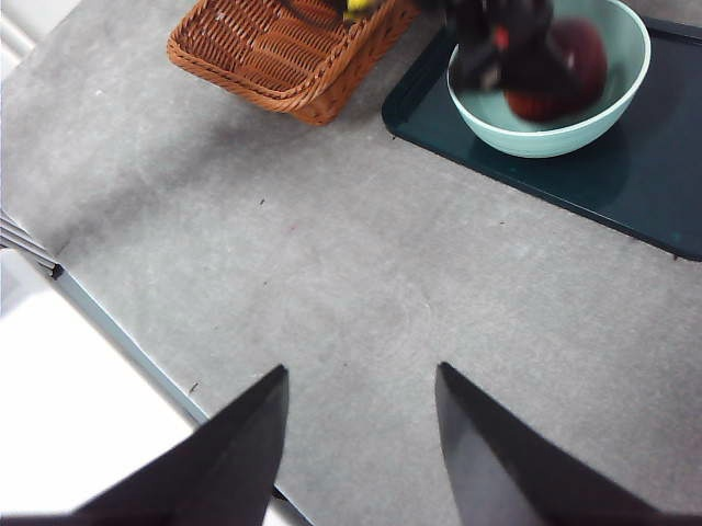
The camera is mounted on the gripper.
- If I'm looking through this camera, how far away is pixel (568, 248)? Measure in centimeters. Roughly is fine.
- 32 cm
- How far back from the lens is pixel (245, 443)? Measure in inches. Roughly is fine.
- 3 in
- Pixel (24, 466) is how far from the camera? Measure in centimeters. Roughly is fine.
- 38 cm
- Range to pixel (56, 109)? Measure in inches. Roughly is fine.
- 23 in
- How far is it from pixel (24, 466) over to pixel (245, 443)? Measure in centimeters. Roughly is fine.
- 40 cm
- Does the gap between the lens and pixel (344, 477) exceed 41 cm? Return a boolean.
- false
